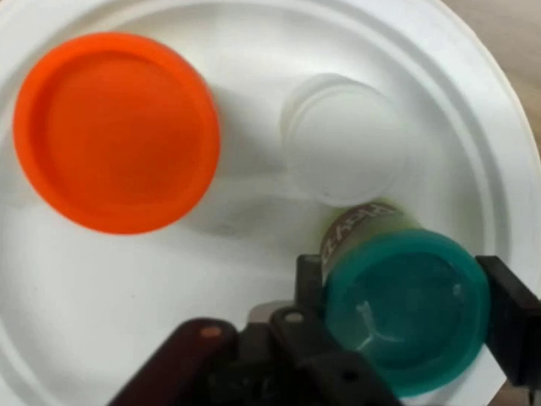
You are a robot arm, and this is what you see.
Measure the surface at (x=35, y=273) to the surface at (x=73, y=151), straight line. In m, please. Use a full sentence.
From the surface at (x=35, y=273) to the surface at (x=73, y=151) it is 0.085 meters.
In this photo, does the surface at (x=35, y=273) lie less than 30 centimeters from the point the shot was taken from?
Yes
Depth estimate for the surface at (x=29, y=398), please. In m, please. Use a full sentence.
The camera is separated from the surface at (x=29, y=398) by 0.206 meters.
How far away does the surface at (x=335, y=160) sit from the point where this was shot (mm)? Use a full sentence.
In this image, the depth of the surface at (x=335, y=160) is roughly 140 millimeters.
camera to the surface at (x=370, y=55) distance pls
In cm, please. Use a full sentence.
Relative to the camera, the surface at (x=370, y=55) sits at a depth of 17.6 centimeters.
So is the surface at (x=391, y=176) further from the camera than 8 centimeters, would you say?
Yes
